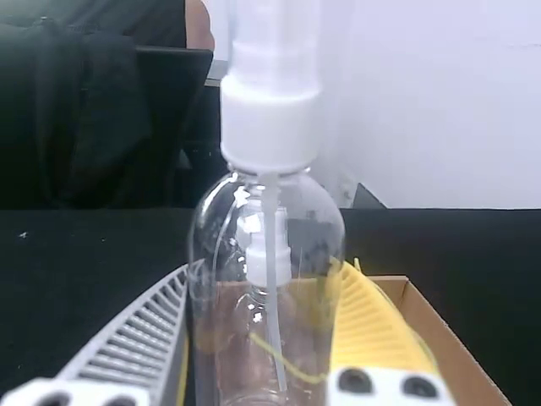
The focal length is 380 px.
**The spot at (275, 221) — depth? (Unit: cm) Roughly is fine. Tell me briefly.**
The z-distance from the camera to the spot at (275, 221) is 9cm.

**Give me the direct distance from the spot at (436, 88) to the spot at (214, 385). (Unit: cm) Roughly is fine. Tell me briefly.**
As the crow flies, the spot at (436, 88) to the spot at (214, 385) is 119cm.

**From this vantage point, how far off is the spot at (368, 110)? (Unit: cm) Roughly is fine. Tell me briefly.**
The spot at (368, 110) has a depth from the camera of 145cm.

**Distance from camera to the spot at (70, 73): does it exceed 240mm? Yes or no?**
Yes

